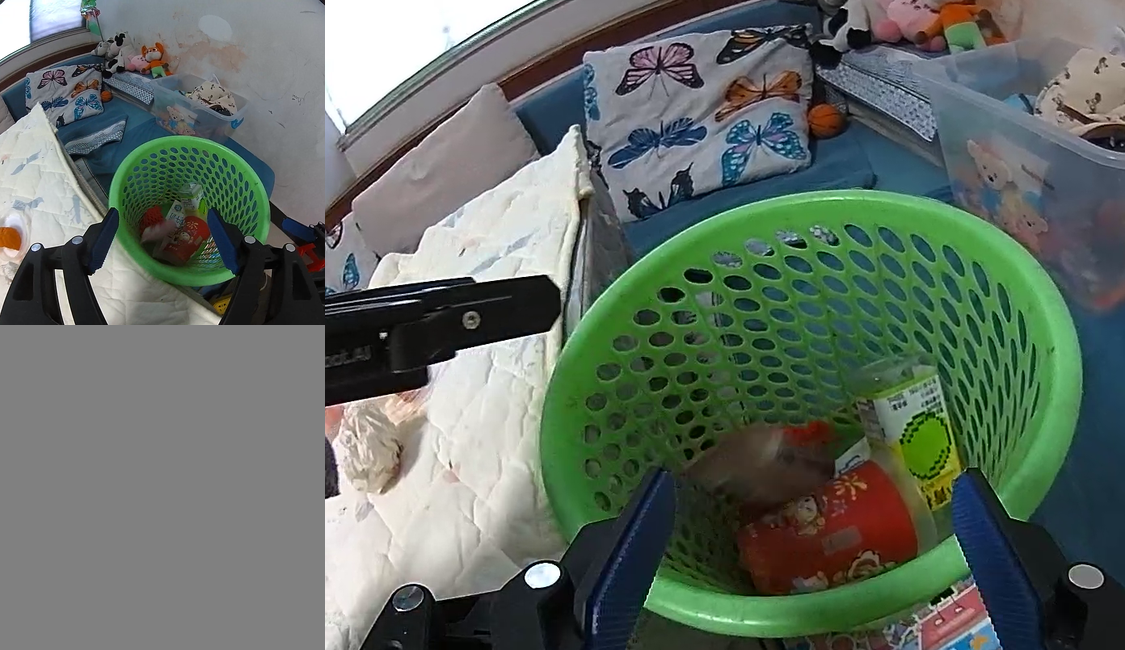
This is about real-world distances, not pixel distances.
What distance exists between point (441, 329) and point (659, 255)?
216mm

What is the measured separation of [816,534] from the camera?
0.902 feet

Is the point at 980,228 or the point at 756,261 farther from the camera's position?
the point at 756,261

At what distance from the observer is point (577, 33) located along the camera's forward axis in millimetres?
1666

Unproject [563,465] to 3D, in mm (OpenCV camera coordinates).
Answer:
(-80, 66, 226)

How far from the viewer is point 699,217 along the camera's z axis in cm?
103.5

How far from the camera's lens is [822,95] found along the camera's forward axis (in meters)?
1.183

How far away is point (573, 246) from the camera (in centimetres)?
42.2

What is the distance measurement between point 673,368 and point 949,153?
604 millimetres

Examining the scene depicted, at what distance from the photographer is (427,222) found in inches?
46.09

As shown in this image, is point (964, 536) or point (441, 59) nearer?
point (964, 536)

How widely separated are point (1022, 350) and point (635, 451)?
9.11 inches

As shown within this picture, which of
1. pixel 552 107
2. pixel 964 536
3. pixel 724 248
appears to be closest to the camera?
pixel 964 536

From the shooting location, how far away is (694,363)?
14.22 inches

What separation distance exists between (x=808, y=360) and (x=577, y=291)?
189 mm

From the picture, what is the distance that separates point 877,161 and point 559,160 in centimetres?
67.1

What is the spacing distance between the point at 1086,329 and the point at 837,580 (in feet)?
1.533

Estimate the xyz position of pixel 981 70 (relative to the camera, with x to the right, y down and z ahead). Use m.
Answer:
(0.399, -0.428, 0.660)

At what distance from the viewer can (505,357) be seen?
1.069 feet

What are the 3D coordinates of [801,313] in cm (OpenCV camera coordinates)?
(5.7, -0.9, 37.0)

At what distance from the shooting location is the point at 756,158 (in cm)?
105.9

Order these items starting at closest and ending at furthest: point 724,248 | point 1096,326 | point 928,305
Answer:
point 928,305 < point 724,248 < point 1096,326

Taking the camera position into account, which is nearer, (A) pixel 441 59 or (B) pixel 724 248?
(B) pixel 724 248
